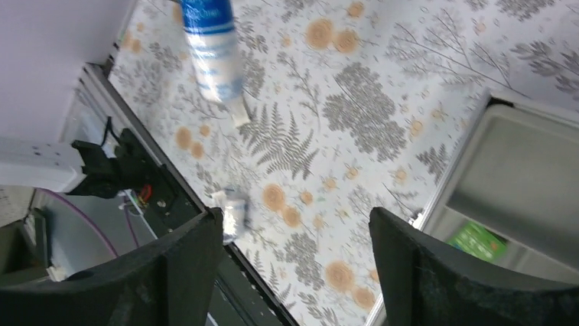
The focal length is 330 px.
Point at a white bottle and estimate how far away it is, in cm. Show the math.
Pixel: (208, 17)
Endpoints: (191, 59), (238, 50)
Size in pixels = √((238 − 191)² + (59 − 50)²) = 48 px
True size ≈ 2.7 cm
Distance from the camera = focal length × true size / size in pixels = 330 × 2.7 / 48 = 18.6 cm
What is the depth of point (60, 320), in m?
0.050
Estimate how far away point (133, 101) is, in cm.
65.7
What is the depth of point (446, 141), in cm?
36.9
